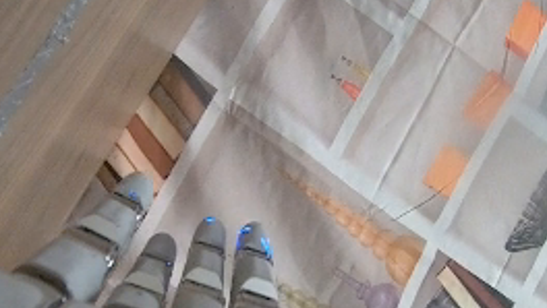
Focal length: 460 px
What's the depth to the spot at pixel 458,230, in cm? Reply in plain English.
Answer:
Roughly 57.7 cm.
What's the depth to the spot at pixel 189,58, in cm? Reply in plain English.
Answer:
Roughly 55.5 cm.
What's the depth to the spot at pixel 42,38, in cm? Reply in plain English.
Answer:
Roughly 25.9 cm.
